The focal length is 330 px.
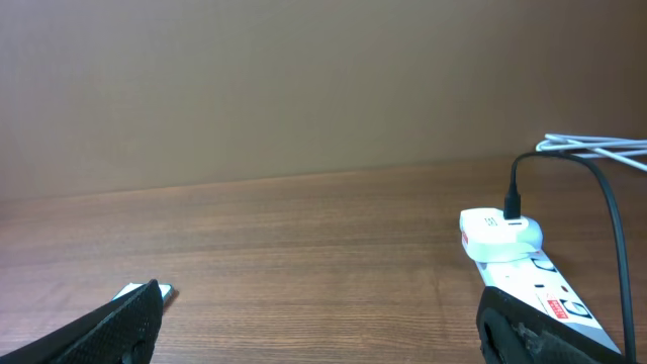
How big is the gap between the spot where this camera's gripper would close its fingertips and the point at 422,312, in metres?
0.252

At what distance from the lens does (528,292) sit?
280 mm

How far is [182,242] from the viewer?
482mm

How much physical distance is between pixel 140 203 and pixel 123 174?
0.103 metres

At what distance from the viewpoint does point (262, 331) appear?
1.039ft

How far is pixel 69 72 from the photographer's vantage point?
597 mm

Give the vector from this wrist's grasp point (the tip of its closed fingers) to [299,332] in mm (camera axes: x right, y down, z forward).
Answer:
(-19, 108, 214)

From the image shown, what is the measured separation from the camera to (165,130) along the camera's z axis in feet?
2.074

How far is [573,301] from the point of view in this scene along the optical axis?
0.890 feet

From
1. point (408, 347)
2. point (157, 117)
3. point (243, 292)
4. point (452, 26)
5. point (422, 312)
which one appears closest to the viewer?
point (408, 347)

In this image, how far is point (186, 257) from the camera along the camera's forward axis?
1.463ft

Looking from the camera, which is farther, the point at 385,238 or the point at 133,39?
the point at 133,39

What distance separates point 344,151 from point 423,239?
10.13 inches

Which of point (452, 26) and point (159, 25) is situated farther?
point (159, 25)

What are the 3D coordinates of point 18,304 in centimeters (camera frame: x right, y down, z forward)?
(-37.6, 15.4, 40.5)

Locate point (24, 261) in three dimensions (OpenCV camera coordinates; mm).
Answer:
(-452, 123, 497)

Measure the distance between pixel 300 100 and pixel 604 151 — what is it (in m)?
0.501

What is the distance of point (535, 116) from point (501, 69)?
4.16 inches

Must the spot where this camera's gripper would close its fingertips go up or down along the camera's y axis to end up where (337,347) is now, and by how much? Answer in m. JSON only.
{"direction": "down", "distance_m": 0.112}

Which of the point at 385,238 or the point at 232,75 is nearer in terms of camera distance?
the point at 385,238

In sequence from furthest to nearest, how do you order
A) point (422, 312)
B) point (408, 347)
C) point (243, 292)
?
point (243, 292), point (422, 312), point (408, 347)

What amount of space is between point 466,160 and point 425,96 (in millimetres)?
142

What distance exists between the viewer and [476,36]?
512 mm

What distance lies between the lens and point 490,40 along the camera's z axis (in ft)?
1.682

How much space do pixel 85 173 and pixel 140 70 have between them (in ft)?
0.909

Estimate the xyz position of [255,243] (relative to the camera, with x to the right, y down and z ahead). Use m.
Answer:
(-0.090, 0.086, 0.455)

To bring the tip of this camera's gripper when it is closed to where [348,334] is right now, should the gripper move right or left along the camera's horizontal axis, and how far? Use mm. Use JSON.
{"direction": "right", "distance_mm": 26}
